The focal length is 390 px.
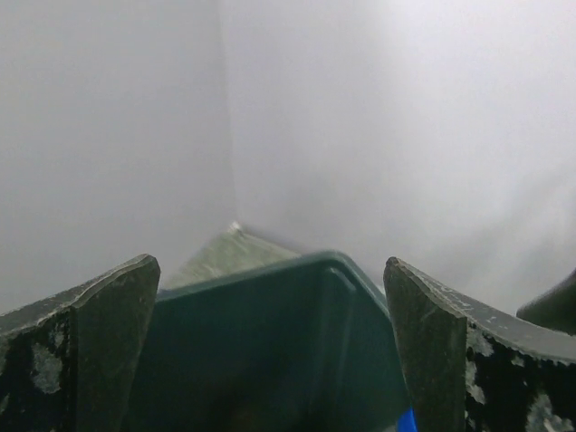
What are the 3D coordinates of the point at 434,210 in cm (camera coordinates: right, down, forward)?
(26.8, -1.0, 71.7)

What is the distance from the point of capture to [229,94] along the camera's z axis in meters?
0.823

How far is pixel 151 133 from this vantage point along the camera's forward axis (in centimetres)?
69.0

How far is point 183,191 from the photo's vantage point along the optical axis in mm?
807

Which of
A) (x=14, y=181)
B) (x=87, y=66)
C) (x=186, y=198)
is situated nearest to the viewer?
(x=14, y=181)

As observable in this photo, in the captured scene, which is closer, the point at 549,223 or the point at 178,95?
the point at 549,223

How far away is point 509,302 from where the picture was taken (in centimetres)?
73.1

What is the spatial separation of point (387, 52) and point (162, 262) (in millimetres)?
586

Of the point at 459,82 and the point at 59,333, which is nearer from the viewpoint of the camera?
the point at 59,333

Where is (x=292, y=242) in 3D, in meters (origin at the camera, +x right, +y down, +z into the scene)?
(0.012, 0.064, 0.949)

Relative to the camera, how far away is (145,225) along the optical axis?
74.1cm

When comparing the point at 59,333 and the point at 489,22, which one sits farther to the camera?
the point at 489,22

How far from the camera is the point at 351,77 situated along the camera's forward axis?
0.672 m

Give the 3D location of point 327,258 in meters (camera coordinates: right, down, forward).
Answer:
(0.039, 0.042, 0.386)

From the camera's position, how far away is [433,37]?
0.580 m

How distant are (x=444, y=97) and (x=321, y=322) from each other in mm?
413

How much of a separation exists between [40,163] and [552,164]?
739 millimetres

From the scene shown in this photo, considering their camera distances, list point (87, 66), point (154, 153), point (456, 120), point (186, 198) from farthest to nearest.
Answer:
point (186, 198) → point (154, 153) → point (456, 120) → point (87, 66)

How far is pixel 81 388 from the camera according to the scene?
9.3 centimetres

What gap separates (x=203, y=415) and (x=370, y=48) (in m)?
0.581

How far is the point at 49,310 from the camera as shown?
0.294ft

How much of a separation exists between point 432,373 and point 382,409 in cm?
30.2

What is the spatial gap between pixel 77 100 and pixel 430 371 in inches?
23.73
